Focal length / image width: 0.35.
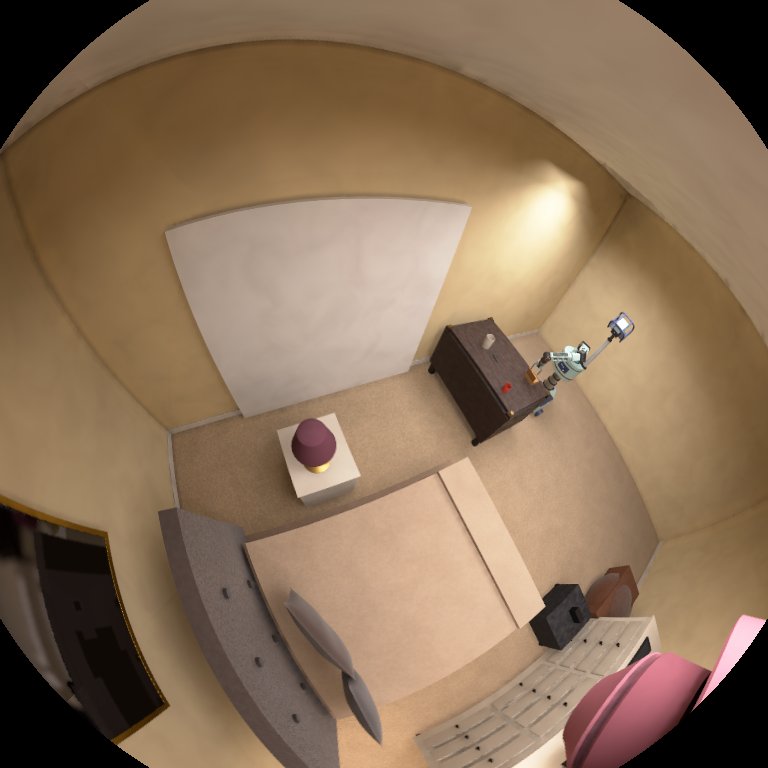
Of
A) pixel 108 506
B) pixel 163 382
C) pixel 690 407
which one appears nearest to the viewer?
pixel 108 506

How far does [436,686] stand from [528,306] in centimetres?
480.3

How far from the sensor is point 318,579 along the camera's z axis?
4.737ft

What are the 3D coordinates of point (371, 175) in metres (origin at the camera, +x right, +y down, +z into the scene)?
(-0.074, -1.237, 1.277)

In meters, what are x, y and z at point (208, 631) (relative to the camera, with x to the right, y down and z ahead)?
(-0.754, 1.064, 0.633)

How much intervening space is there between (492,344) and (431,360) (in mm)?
784

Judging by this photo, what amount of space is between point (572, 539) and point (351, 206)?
13.177 feet

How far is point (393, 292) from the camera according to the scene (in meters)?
2.114

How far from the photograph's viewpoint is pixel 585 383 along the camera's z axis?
12.246 ft

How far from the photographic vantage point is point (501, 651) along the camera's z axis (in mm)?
1604

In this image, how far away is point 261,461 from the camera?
7.955 feet

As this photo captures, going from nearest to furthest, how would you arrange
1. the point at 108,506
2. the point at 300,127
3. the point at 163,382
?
1. the point at 300,127
2. the point at 108,506
3. the point at 163,382

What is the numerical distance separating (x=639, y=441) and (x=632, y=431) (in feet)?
0.702

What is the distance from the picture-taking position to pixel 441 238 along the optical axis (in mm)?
1813

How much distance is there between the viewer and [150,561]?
112.3cm

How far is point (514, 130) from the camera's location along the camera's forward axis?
117.2 cm

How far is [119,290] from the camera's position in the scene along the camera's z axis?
40.33 inches

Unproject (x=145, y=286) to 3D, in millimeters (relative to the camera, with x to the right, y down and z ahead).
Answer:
(-1463, -598, 1130)

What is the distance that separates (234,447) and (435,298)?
247.2cm

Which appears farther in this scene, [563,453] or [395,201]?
[563,453]

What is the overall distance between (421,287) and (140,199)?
2135mm

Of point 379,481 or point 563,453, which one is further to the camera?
point 563,453

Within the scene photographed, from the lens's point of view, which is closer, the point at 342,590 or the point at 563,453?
the point at 342,590
